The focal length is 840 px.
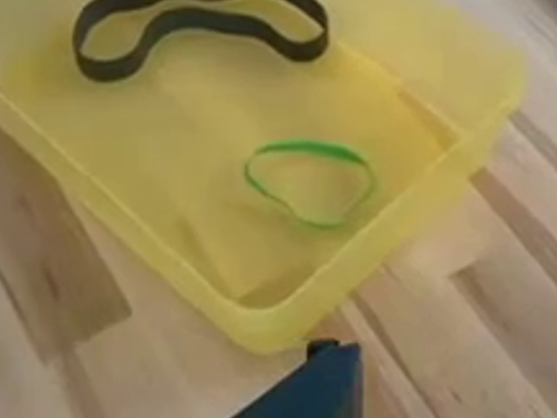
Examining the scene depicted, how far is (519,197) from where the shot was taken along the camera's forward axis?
422mm

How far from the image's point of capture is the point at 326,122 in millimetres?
452

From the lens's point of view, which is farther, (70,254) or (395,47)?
(395,47)

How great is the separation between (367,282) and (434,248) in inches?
1.50

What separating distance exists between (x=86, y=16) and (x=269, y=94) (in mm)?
107

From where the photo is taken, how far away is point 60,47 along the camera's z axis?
1.594ft

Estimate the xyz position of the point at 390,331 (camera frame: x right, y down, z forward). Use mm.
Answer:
(53, 57, 387)

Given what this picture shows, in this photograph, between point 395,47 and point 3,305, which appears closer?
point 3,305

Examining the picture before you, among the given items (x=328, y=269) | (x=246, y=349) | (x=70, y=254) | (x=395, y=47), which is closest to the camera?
(x=328, y=269)

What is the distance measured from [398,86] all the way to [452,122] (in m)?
0.038

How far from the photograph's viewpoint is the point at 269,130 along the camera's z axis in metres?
0.451

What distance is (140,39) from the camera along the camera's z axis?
1.542 feet

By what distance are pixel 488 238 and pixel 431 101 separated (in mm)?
88

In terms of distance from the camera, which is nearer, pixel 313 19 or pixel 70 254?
pixel 70 254

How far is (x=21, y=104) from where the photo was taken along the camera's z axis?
1.525 feet

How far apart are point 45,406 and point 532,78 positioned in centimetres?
30.2

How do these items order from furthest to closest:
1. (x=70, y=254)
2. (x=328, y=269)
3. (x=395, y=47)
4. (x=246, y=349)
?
(x=395, y=47) → (x=70, y=254) → (x=246, y=349) → (x=328, y=269)

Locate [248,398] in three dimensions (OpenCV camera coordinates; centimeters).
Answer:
(-1.1, 8.3, 37.4)

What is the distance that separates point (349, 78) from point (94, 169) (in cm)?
14.2

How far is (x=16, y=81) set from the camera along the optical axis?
1.554 feet

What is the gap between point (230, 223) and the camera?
42.1cm

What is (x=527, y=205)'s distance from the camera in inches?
16.55

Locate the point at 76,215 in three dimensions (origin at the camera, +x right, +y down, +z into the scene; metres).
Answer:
(-0.094, 0.003, 0.429)
